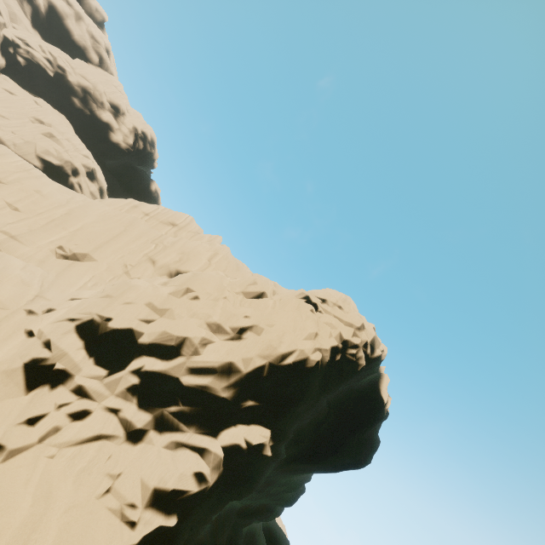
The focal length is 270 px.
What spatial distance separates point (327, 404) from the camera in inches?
728

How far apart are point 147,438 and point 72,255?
14.7 metres

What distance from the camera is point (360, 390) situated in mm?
20953

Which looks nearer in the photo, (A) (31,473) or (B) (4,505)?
(B) (4,505)

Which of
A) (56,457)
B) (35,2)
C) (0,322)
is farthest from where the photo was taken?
(35,2)

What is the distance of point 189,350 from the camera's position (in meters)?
12.4

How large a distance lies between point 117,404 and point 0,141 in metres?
63.0

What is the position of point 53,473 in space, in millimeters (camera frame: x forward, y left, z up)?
(9617, 7739, -7078)

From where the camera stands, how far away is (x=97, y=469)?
10.1 meters

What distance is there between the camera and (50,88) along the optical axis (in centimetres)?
6500

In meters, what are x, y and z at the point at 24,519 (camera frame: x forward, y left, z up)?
(8.15, 7.42, -7.40)

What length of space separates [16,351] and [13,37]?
278ft

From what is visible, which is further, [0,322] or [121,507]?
[0,322]

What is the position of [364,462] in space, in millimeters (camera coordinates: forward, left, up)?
(17875, -6005, -12485)

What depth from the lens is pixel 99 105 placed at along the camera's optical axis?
241 ft

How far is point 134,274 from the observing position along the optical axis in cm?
2073

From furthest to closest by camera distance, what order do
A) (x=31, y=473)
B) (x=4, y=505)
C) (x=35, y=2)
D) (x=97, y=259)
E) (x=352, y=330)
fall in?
(x=35, y=2) → (x=97, y=259) → (x=352, y=330) → (x=31, y=473) → (x=4, y=505)

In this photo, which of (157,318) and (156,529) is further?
(157,318)

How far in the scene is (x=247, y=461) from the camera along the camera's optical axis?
38.4 feet

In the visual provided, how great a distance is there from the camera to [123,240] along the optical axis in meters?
23.7

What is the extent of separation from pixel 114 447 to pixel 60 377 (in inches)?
149

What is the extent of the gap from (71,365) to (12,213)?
45.0 ft

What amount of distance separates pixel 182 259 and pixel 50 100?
247 feet
